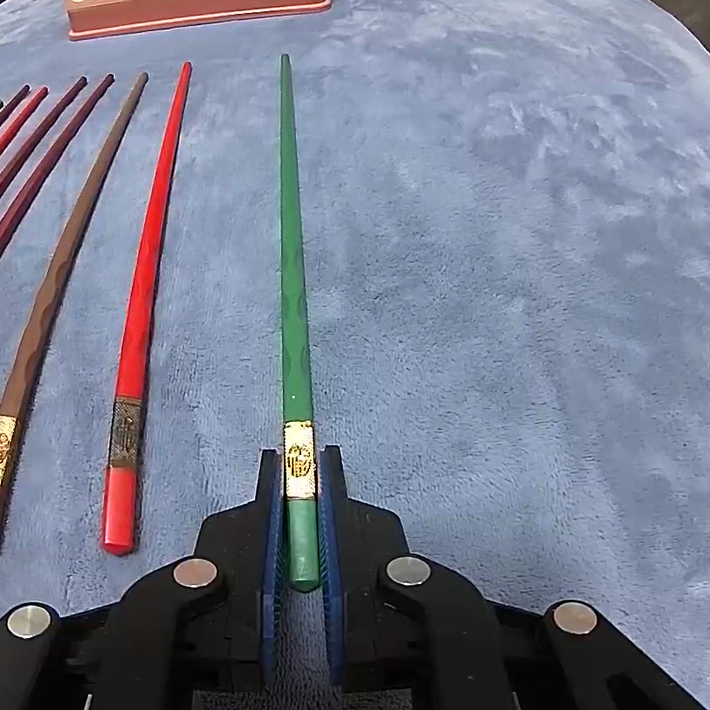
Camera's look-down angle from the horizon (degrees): 56
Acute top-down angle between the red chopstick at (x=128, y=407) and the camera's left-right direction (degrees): 87
